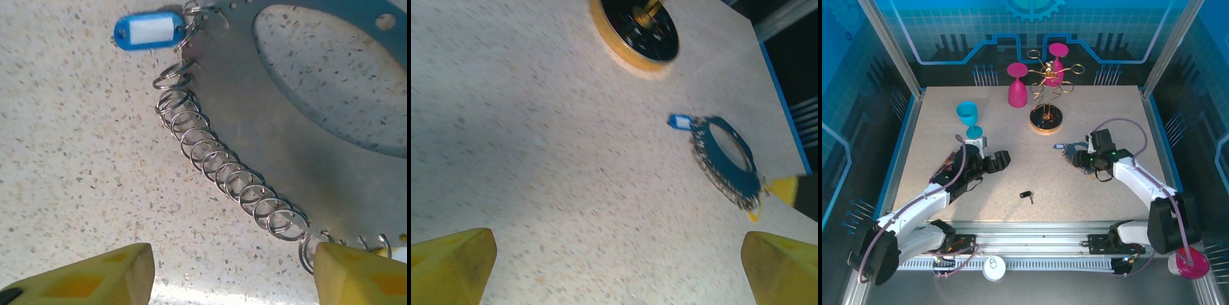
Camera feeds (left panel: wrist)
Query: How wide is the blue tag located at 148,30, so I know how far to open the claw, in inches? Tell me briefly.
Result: The width of the blue tag located at 148,30 is 0.9in.
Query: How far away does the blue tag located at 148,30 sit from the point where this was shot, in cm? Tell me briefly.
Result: Measured from the camera, the blue tag located at 148,30 is 18.1cm away.
